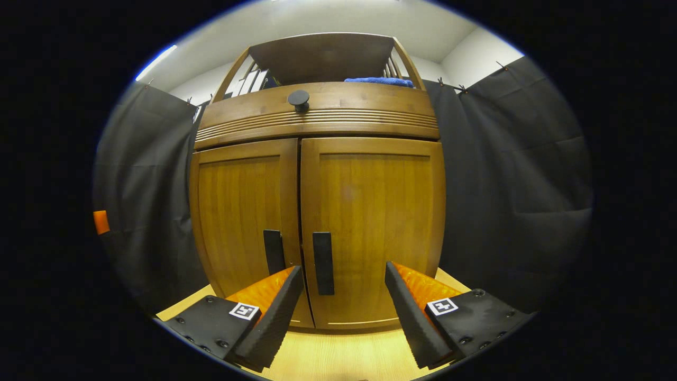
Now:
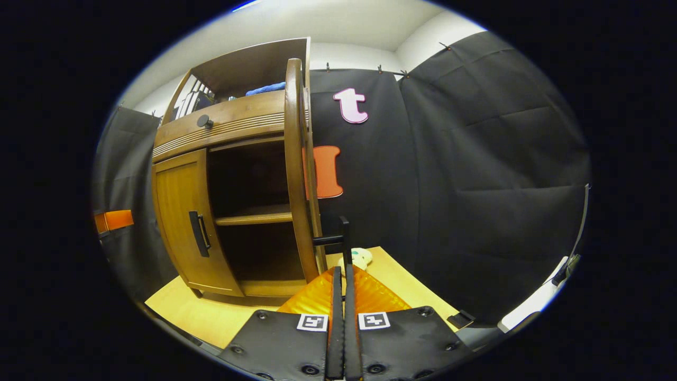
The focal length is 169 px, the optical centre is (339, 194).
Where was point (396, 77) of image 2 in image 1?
[456, 92]
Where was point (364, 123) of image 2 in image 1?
hidden
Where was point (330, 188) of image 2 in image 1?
hidden
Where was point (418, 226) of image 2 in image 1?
[471, 246]
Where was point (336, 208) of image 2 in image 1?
hidden
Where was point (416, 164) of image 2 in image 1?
[477, 183]
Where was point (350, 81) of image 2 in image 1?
hidden
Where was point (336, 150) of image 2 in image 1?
hidden
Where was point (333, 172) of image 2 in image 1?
hidden
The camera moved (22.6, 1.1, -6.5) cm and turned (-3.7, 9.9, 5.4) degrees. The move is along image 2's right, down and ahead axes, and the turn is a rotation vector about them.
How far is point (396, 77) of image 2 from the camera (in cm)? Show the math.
In image 1: (456, 92)
Lens distortion: too large to triangulate
Depth by eye ~ 105.8 cm
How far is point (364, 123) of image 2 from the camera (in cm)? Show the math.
In image 1: hidden, so can't triangulate
Depth by eye ~ 101.8 cm
